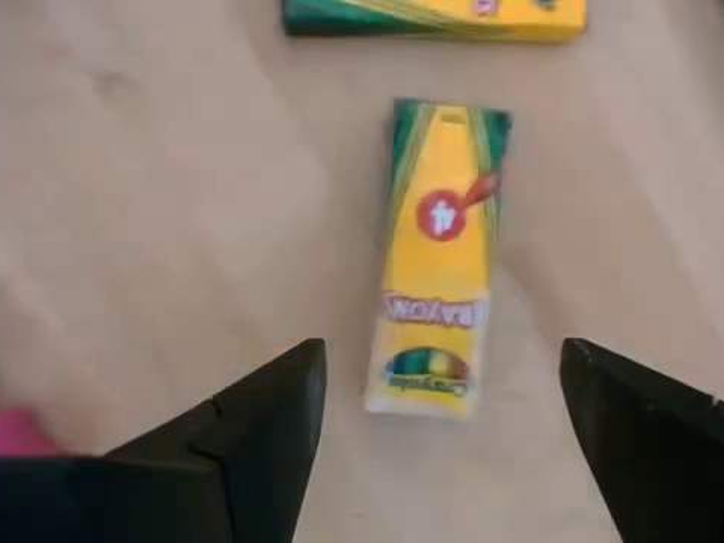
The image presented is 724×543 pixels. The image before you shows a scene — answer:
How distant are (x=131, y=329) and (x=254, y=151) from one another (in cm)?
6.7

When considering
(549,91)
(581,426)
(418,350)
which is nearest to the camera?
(581,426)

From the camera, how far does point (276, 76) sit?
0.518ft

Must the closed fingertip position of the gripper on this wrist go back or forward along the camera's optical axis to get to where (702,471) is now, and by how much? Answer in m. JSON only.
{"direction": "back", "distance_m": 0.047}

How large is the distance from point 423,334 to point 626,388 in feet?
0.240

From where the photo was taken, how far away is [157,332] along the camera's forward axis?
15.7 centimetres

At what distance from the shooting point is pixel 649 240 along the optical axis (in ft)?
0.561

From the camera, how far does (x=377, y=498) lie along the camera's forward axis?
16.5 cm

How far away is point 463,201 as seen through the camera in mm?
144

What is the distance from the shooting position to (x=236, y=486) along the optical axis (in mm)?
63

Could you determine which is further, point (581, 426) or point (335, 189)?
point (335, 189)

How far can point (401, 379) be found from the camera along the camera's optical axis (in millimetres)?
147

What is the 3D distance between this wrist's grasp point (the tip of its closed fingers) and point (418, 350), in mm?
38

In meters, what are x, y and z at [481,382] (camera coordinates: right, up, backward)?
(0.042, -0.039, -0.167)

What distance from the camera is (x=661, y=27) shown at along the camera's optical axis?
169 mm

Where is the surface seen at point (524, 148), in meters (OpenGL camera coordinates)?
(0.057, 0.043, -0.166)

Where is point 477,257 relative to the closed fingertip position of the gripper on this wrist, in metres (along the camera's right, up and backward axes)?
(0.016, 0.023, -0.037)

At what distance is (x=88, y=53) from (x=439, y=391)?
0.148 m

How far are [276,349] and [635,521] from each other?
11.2 cm

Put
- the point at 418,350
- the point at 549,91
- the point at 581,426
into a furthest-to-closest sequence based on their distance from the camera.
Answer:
the point at 549,91
the point at 418,350
the point at 581,426

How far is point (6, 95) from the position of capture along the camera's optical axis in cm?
15.1

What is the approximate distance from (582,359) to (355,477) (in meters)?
0.099

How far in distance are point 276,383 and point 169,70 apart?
0.389ft

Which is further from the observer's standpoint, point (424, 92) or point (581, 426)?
point (424, 92)

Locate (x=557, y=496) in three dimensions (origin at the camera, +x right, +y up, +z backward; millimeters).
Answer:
(71, -82, -170)

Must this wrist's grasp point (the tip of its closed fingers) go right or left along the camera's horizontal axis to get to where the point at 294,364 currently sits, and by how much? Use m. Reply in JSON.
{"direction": "left", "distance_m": 0.031}
